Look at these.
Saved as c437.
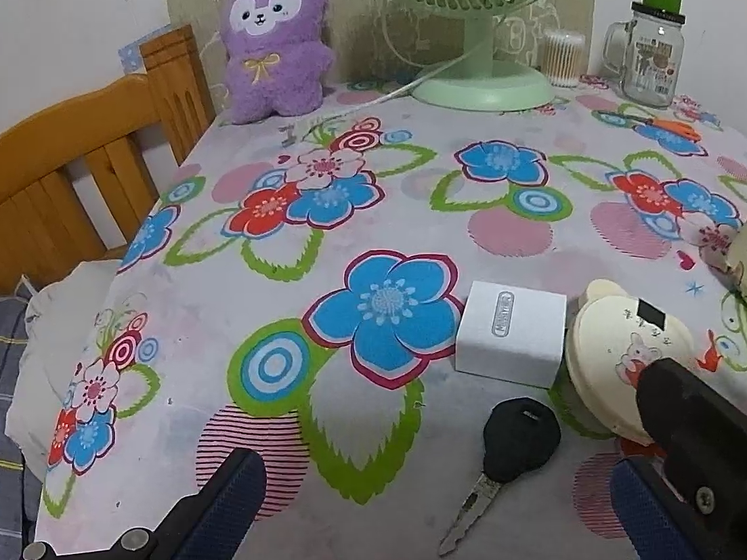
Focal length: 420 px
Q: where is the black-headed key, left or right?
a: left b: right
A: b: right
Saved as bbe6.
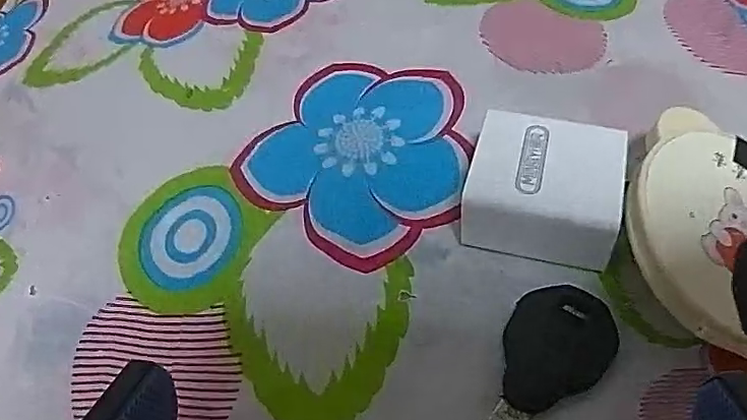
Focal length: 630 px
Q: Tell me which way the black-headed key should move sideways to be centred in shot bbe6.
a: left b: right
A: a: left
